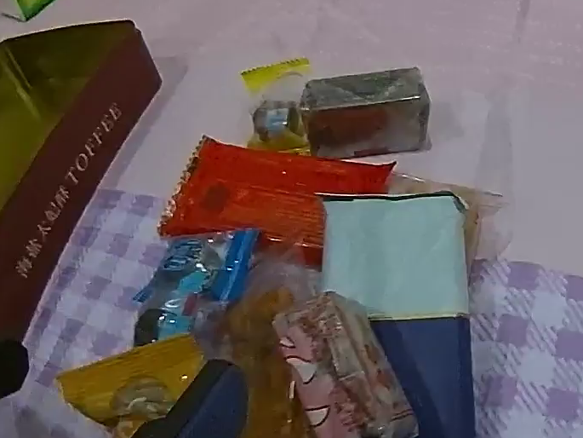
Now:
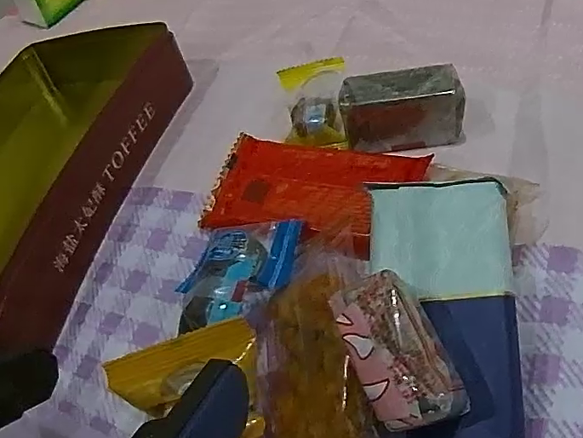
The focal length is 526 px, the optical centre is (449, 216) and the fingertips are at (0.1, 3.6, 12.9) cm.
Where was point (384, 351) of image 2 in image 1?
[326, 377]
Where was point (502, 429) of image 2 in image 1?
out of view
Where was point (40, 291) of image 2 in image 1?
[4, 295]
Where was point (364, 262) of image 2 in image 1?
[317, 276]
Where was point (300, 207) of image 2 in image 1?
[257, 215]
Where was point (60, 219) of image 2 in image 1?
[24, 222]
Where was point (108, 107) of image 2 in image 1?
[73, 108]
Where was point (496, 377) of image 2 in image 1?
[446, 401]
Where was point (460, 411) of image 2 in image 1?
[406, 437]
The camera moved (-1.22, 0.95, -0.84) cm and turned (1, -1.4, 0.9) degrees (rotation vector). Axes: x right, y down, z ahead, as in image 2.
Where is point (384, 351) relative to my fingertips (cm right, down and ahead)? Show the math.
Match in image 1: (326, 377)
Lens distortion: too large to triangulate
Depth by eye ≈ 15.4 cm
Right of the camera = (x - centre x) × depth / focal length = (384 - 449) × 15.4 / 526 = -1.9 cm
Down from the camera = (y - centre y) × depth / focal length = (351 - 216) × 15.4 / 526 = 4.0 cm
Offset = (right, down, depth) - fingertips = (-1.9, 4.0, 15.4) - (0.1, 3.6, 12.9) = (-2.0, 0.4, 2.5) cm
Between the fingers? no
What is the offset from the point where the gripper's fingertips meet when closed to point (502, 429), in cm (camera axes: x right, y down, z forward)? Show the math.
Match in image 1: out of view, so can't triangulate
Depth by eye ≈ 17.0 cm
Right of the camera ≈ 1.8 cm
Down from the camera ≈ 7.3 cm
Offset = (right, down, depth) - fingertips = (1.8, 7.3, 17.0) - (0.1, 3.6, 12.9) = (1.7, 3.7, 4.1) cm
Between the fingers? no
